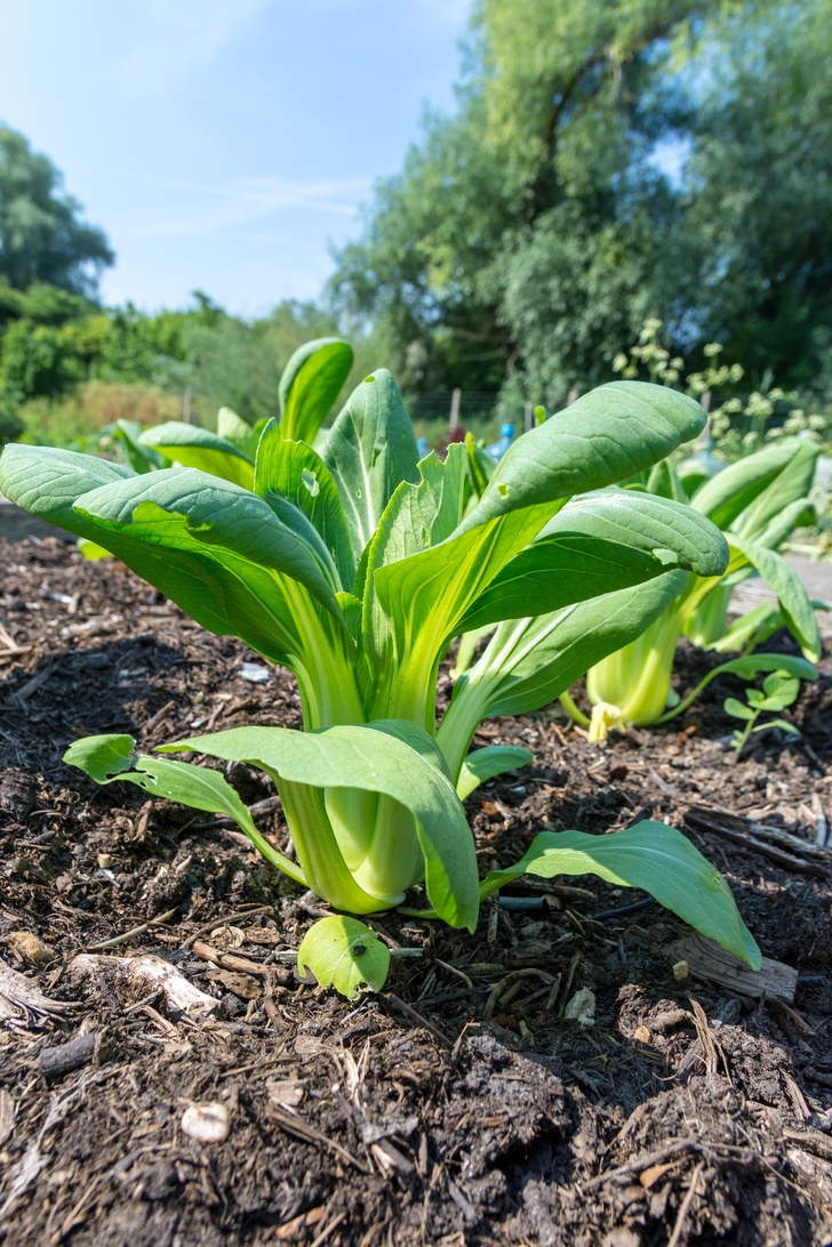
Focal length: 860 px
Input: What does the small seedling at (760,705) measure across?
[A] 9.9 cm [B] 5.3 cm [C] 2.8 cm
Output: [B] 5.3 cm
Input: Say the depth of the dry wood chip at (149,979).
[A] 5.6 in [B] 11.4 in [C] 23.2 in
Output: [B] 11.4 in
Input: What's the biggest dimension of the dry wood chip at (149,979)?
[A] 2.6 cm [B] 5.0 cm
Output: [B] 5.0 cm
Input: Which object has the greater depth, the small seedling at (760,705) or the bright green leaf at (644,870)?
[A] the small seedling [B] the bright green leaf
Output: [A] the small seedling
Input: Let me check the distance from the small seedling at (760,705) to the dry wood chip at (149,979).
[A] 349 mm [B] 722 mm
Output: [A] 349 mm
